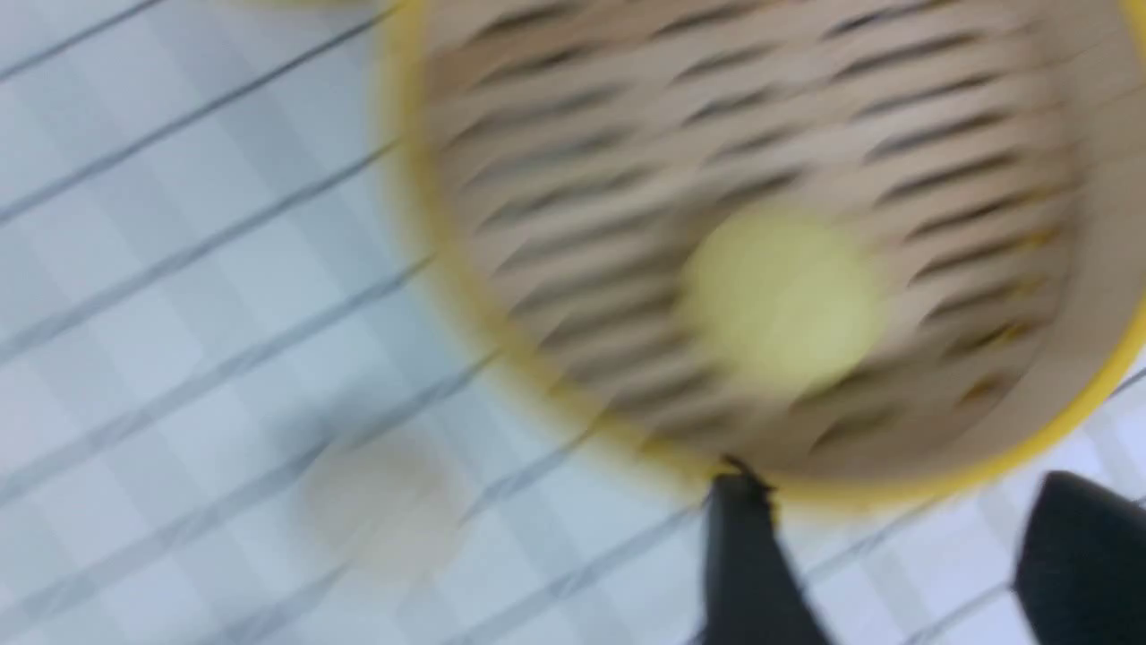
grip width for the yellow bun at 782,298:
53 millimetres.
